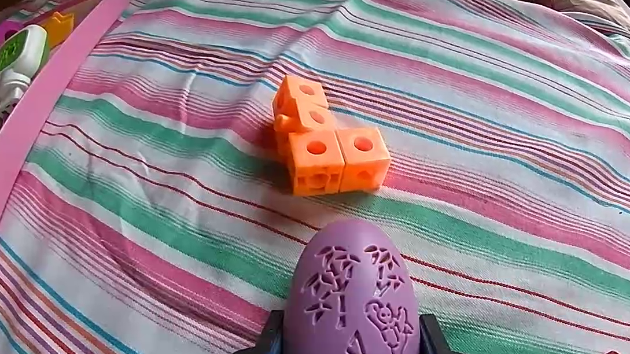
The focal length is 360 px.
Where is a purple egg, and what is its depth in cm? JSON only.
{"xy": [351, 328], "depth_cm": 9.7}
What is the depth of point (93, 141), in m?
0.157
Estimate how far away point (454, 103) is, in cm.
19.1
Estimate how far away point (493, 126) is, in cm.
18.4
